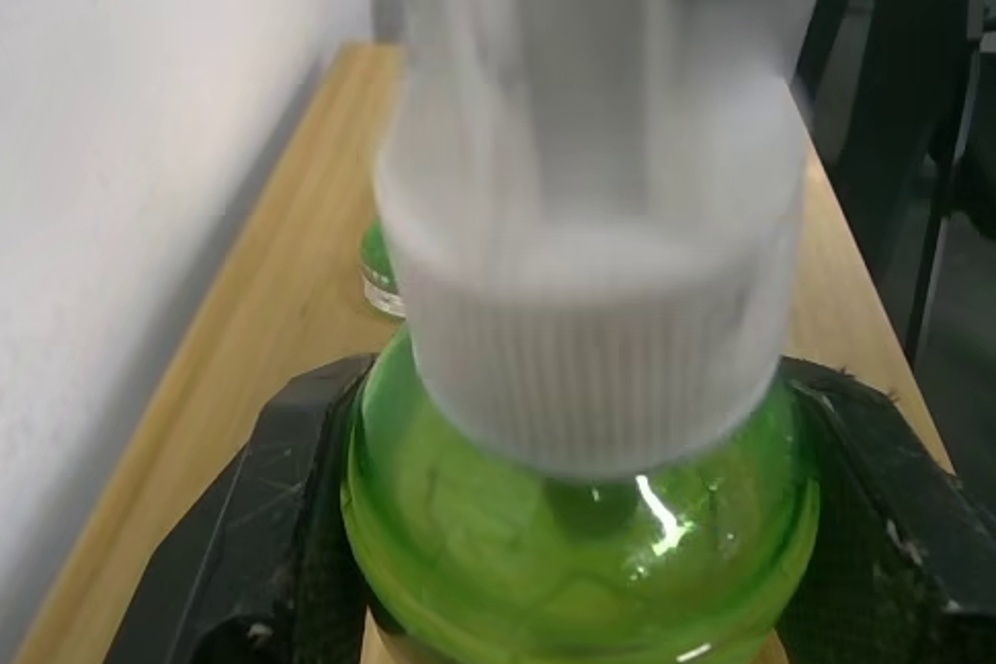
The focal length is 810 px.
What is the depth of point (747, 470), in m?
0.065
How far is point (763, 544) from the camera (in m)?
0.065
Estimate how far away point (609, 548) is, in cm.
6.2
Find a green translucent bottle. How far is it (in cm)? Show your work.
Location: (572, 619)
Edge pixels: (346, 525), (795, 589)
Span in pixels = sqrt((795 - 346)**2 + (589 - 525)**2) = 454 px
True span ~ 3.8 cm
Distance from the camera = focal length * true span / span in pixels = 810 * 3.8 / 454 = 6.8 cm
